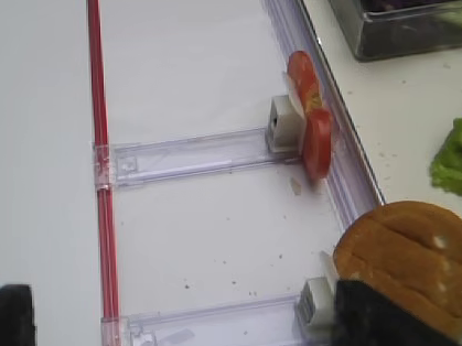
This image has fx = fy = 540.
If you guide a person sharing the camera's view toward the lettuce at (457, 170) by clock directions, with 12 straight ahead, is it closer to 9 o'clock or 3 o'clock? -> 3 o'clock
To line the red strip up horizontally with the lettuce in the image, which way should it not slide, right or left? -> Left
Seen from the camera, would moving rightward make the gripper's sideways miss of the red strip worse? -> Yes
